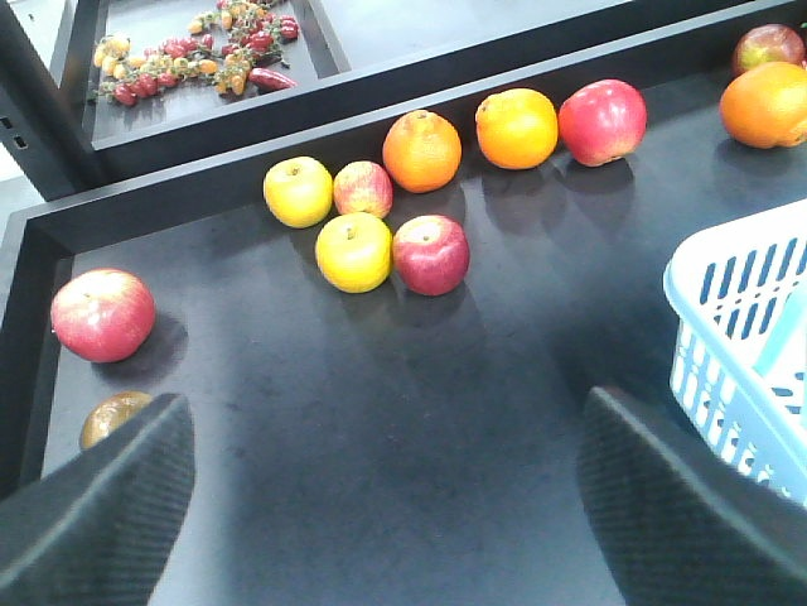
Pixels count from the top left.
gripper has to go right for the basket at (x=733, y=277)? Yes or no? Yes
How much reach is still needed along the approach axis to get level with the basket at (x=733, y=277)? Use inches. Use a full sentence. The along-axis distance from the fingertips to the basket at (x=733, y=277) works out to 13.1 in.
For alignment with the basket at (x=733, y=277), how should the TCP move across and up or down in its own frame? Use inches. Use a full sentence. The sideways and vertical offset from the gripper's axis to the basket at (x=733, y=277) is 10.4 in to the right and 4.0 in down.
